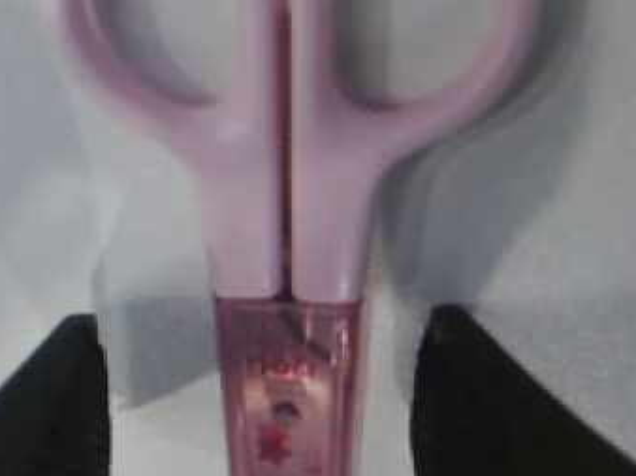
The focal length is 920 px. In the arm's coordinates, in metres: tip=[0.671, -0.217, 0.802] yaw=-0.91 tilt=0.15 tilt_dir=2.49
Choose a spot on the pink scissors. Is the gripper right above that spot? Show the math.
Pink scissors: at (290, 158)
Spot straight below the gripper: (255, 336)
Error right in the picture ≈ 0.004 m
Error up in the picture ≈ 0.026 m
Picture right, in the arm's axes = (cos(yaw), sin(yaw)) = (cos(-0.91), sin(-0.91)) = (0.614, -0.790)
Picture up, in the arm's axes = (-sin(yaw), cos(yaw)) = (0.790, 0.614)
Move = error right × picture right + error up × picture up = 0.004 × (0.614, -0.790) + 0.026 × (0.790, 0.614) = (0.023, 0.013) m
Goal = tip + move = (0.671, -0.217) + (0.023, 0.013) = (0.694, -0.204) m
Distance to move = √(0.023² + 0.013²) = 0.026 m
Lined up (within 0.02 m)? 0.026 ≥ 0.02, so no
